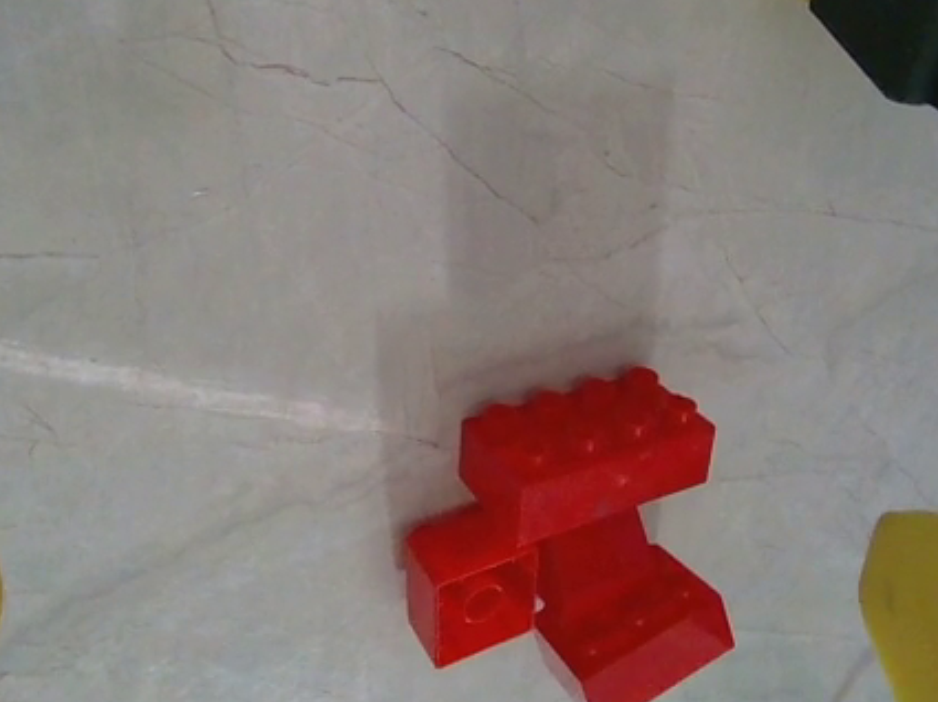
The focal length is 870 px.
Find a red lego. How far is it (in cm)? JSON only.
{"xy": [563, 460], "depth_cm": 22.3}
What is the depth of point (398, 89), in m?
0.195
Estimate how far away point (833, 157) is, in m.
0.267
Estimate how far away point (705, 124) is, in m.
0.239
